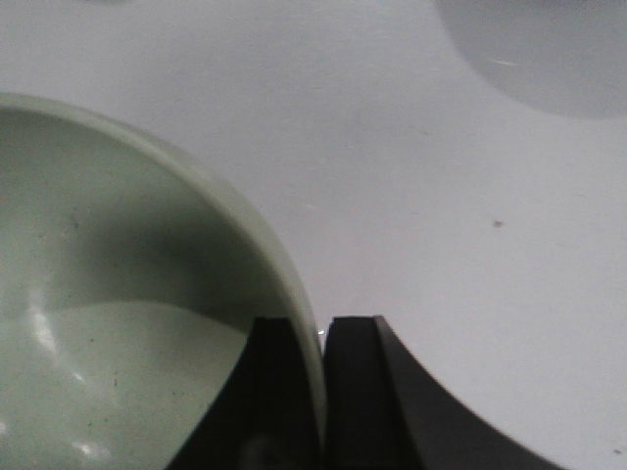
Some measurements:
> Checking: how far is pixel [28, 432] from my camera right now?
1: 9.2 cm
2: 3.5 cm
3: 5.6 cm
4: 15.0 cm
4
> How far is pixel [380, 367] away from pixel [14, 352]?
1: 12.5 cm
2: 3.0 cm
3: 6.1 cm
1
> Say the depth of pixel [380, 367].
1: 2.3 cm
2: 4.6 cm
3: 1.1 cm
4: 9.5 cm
4
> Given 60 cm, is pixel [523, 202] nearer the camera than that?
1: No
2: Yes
2
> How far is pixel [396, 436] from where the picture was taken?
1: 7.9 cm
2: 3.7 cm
1
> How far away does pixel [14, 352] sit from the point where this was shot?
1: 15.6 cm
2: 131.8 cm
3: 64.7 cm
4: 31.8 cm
1
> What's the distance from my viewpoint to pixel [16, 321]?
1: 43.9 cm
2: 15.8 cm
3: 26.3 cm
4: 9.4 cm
2
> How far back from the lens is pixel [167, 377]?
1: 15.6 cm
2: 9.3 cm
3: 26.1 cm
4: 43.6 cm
1
